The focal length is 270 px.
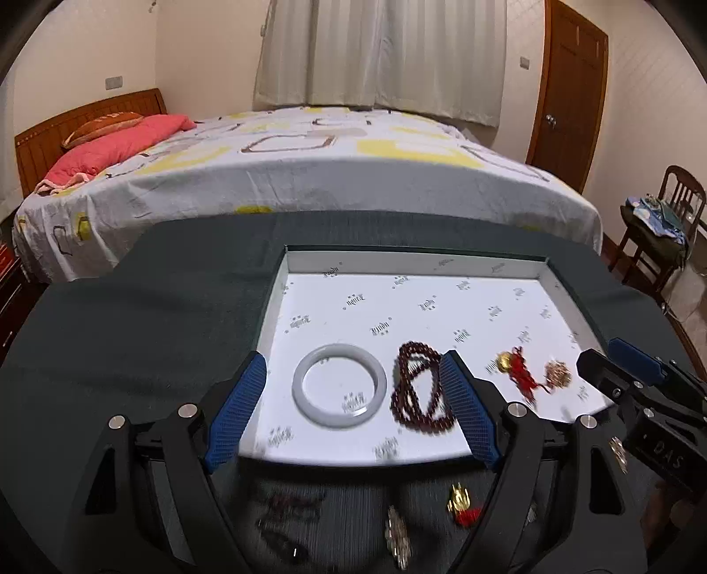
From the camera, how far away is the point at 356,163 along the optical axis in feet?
1.467

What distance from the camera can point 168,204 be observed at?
0.458m

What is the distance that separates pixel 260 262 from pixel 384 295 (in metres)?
0.157

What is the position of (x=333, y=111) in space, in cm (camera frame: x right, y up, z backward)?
(-11.8, 99.5, -133.5)

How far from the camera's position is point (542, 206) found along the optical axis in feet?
1.529

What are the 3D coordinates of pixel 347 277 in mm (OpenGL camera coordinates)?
(-7, 8, -293)

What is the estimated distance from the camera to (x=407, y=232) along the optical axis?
0.415m

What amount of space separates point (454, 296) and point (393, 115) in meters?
1.418

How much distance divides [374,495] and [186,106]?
230.9cm

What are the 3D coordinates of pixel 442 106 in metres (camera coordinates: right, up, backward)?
(0.574, 1.168, -1.431)

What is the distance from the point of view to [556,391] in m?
0.184

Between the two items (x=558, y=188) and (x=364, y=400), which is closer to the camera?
(x=364, y=400)

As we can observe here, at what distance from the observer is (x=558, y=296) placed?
0.267 meters

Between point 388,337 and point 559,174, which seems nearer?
point 388,337

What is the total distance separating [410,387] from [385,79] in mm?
1825

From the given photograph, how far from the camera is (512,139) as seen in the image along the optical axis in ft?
5.296

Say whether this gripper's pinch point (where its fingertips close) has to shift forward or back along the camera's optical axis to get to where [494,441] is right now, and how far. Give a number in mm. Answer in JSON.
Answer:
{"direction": "back", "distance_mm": 70}

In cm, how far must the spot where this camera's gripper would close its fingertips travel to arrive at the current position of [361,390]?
7.7

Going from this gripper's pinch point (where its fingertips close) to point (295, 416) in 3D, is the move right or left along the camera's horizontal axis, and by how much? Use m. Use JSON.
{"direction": "left", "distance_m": 0.041}

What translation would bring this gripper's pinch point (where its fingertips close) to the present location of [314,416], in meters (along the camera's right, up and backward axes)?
(-0.027, -0.056, -0.042)

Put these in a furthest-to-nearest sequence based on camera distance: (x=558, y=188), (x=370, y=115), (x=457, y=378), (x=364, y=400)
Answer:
(x=370, y=115), (x=558, y=188), (x=364, y=400), (x=457, y=378)

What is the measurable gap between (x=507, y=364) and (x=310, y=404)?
0.169 metres

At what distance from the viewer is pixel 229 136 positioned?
73.8 cm

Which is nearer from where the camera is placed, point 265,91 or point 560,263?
point 560,263

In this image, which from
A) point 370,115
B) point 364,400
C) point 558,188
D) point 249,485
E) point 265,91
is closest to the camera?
point 249,485

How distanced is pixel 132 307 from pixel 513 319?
422 mm

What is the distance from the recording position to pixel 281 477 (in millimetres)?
139
